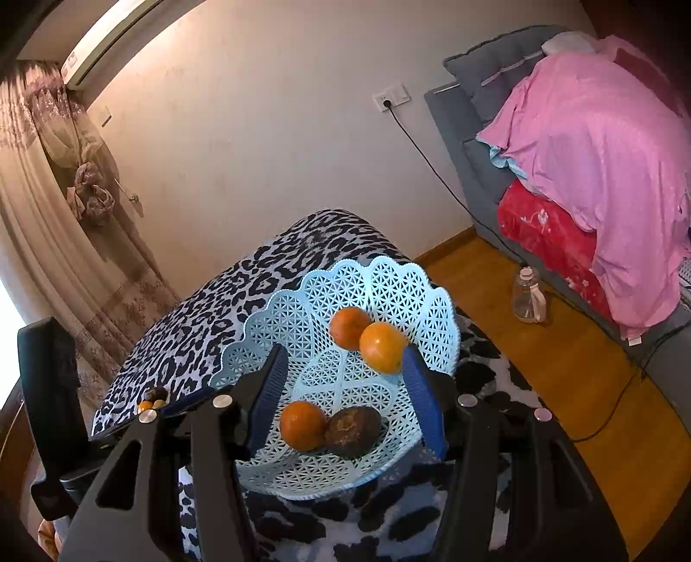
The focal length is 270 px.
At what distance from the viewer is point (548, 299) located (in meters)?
0.86

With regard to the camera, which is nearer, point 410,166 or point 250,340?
point 250,340

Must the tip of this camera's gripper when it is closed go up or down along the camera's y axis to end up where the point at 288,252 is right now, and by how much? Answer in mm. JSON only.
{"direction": "up", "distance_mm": 98}

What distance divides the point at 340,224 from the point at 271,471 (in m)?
0.44

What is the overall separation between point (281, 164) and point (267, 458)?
1219 mm

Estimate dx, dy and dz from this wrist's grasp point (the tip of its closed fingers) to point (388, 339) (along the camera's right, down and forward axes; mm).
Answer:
(33, 5, 64)

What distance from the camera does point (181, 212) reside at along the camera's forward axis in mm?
1158

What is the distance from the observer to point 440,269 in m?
1.38

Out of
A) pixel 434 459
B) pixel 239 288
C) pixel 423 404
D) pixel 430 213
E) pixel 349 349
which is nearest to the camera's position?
pixel 423 404

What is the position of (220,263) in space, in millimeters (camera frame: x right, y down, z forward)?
(-656, -109, 1316)

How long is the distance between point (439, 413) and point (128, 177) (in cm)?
162.7

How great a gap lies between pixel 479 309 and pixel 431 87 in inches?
44.30

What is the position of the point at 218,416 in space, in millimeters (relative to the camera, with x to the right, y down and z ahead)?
(-38, 40, 67)

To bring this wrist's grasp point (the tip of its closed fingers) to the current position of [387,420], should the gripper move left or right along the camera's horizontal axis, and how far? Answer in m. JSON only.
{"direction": "right", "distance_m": 0.032}

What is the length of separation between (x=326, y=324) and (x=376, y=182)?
1118 mm

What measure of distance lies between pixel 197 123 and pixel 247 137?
28.1 cm

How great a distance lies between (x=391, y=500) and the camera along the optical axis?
0.12 m

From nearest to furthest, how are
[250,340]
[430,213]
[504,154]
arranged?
[250,340], [504,154], [430,213]

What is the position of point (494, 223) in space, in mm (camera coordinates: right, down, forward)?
(769, -302, 1164)

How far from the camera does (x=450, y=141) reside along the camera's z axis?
3.645 ft

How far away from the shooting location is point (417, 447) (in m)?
0.14

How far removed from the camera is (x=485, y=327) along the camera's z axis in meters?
0.97

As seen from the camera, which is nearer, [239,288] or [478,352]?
[478,352]

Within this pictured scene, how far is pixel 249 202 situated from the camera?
1.20 meters

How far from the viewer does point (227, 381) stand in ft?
0.74

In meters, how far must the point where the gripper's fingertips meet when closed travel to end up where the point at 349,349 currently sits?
0.10
